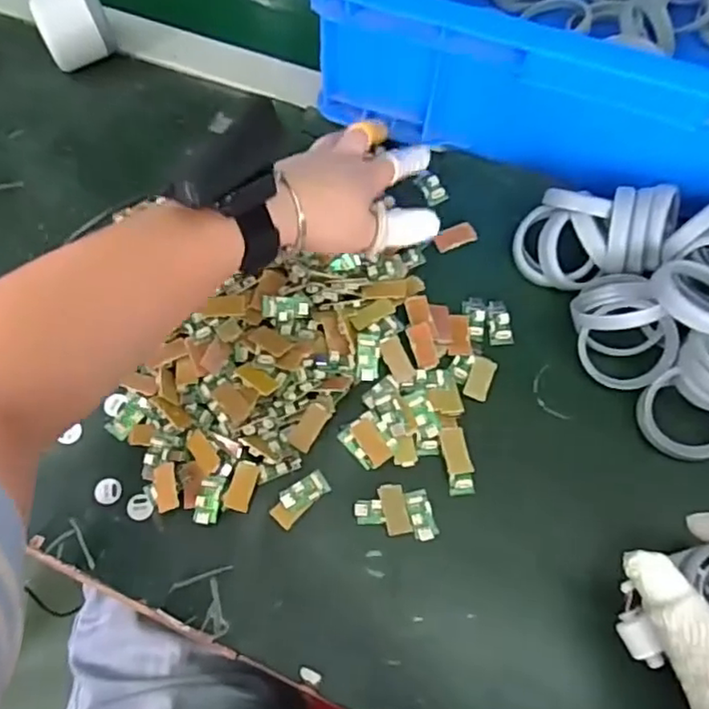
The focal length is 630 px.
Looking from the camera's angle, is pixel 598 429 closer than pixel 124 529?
No

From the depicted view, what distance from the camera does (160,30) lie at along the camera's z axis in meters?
0.58

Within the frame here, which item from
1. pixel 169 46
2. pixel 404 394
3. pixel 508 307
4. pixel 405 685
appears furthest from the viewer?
pixel 169 46

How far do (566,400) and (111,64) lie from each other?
497 millimetres

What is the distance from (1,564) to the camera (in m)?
0.22

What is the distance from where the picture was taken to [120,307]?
0.32 m

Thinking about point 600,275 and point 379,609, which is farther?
point 600,275

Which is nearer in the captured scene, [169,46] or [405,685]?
[405,685]

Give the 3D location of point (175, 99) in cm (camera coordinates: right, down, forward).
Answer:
(-15.9, -22.1, 55.6)

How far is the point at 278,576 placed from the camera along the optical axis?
1.229ft

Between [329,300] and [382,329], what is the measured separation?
43 mm

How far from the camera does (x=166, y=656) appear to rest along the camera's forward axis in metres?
0.48

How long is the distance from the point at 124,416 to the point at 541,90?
351mm

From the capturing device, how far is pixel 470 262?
486mm

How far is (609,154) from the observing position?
49.2 cm

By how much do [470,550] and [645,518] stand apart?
112mm

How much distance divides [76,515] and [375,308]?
0.25 metres

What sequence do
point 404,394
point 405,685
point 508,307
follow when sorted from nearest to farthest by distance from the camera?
point 405,685 < point 404,394 < point 508,307

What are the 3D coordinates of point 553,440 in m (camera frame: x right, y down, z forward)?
(0.130, 0.059, 0.431)

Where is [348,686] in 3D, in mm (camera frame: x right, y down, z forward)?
(-4, 193, 352)

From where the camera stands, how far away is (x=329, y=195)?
42.9 cm

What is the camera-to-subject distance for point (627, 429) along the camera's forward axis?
43.5cm

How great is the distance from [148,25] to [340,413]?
0.41 meters
